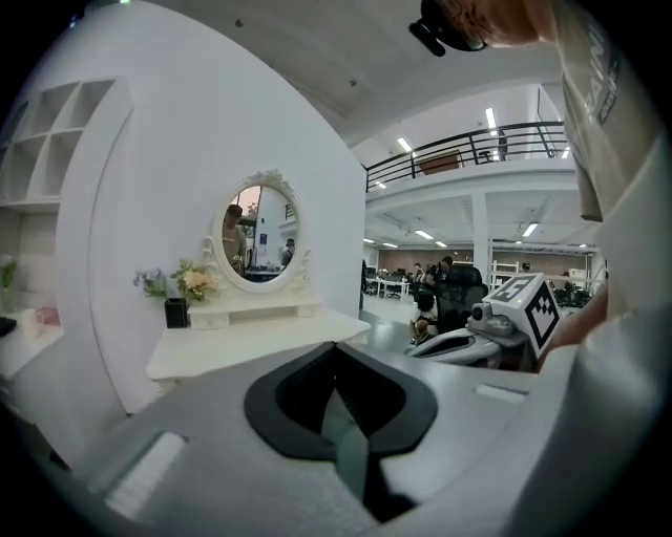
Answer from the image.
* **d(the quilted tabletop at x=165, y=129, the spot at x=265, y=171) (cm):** Not in this picture.
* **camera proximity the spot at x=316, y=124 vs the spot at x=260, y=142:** spot at x=260, y=142
